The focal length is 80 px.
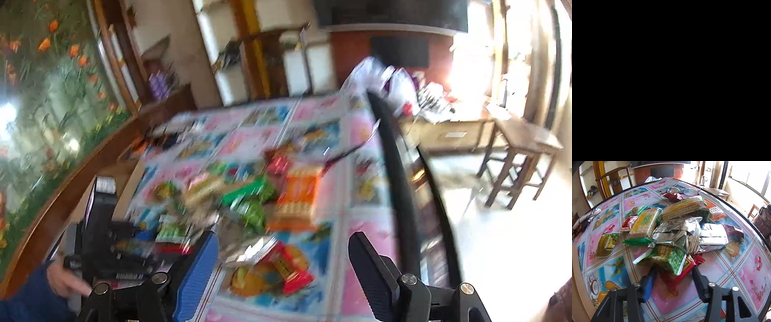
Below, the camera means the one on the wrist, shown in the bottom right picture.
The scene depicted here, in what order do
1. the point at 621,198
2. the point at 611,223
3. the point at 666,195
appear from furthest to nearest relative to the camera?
the point at 621,198, the point at 666,195, the point at 611,223

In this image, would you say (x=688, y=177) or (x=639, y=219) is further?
(x=688, y=177)

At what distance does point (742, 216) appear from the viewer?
0.219m

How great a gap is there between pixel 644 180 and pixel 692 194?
4.527 ft

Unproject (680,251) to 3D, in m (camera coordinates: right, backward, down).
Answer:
(0.012, -0.114, 0.013)

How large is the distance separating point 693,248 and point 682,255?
0.020m

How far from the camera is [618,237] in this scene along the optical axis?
0.166m

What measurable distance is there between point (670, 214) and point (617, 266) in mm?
144

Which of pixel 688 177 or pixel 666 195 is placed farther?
pixel 688 177

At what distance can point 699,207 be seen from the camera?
140mm

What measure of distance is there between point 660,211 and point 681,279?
0.151 metres

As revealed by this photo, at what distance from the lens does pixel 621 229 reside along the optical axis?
0.527 ft

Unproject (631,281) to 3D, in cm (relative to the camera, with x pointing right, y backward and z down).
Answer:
(-6.6, -11.1, 6.4)

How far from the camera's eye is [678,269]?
100 millimetres

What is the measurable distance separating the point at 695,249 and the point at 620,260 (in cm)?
13.5

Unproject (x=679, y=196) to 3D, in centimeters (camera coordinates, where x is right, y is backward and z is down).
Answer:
(2.3, -23.5, -14.4)

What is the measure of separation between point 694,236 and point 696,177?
2.421 meters

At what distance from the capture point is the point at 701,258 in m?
0.129

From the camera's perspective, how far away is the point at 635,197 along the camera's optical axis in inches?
12.04

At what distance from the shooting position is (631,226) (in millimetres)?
162

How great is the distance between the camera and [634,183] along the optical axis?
109.9 centimetres

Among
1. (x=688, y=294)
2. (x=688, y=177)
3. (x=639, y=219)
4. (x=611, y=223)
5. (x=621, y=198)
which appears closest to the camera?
(x=688, y=294)

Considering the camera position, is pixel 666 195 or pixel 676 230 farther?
pixel 666 195
